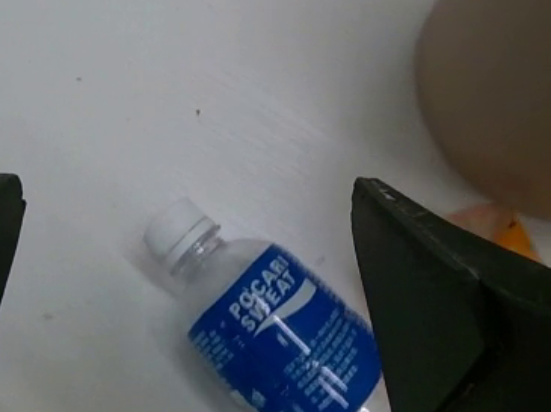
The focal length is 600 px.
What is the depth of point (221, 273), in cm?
26.0
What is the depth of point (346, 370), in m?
0.235
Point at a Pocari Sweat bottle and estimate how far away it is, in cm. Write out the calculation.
Pixel: (295, 355)
Edge pixels: (233, 392), (336, 296)
Size in the image = √((336 - 233)² + (392 - 296)²) = 141 px
Actual size ≈ 6.0 cm
Depth = focal length × actual size / size in the image = 600 × 6.0 / 141 = 25.5 cm
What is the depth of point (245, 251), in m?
0.265
